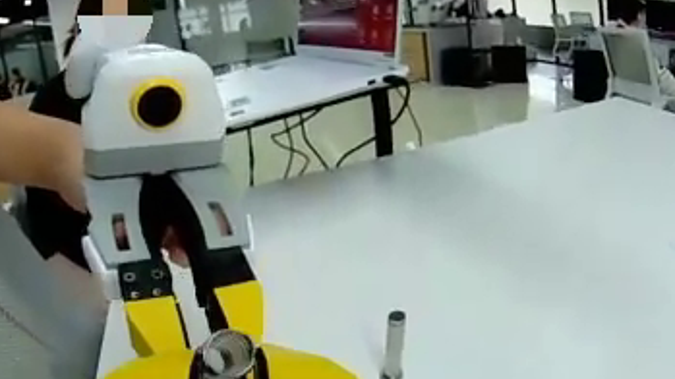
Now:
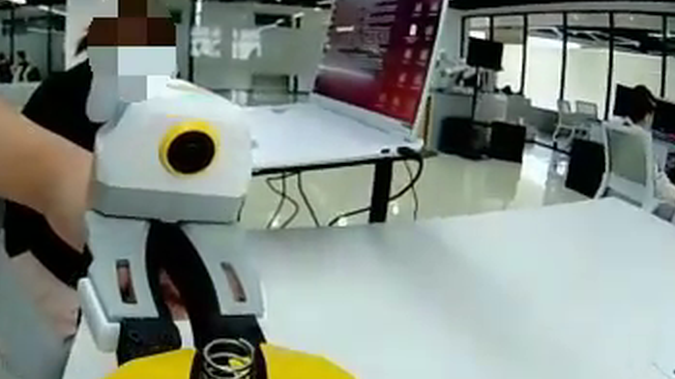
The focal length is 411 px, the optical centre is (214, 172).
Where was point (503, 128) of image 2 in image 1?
[503, 51]
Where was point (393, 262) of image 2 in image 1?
[404, 190]
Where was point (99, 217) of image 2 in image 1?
[94, 181]
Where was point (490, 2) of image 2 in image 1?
out of view
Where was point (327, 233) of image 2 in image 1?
[337, 173]
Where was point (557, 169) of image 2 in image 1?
[564, 83]
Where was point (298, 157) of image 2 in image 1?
[289, 104]
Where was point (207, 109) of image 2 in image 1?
[170, 62]
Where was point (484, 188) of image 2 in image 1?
[495, 114]
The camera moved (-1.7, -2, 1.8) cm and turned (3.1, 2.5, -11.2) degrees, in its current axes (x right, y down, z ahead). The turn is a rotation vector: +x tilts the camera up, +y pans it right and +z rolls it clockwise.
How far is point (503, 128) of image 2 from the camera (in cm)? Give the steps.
In image 1: (503, 51)
Lens distortion: too large to triangulate
Depth ≈ 430.4 cm
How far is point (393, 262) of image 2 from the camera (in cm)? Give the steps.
In image 1: (404, 190)
Lens distortion: too large to triangulate
Depth ≈ 49.9 cm
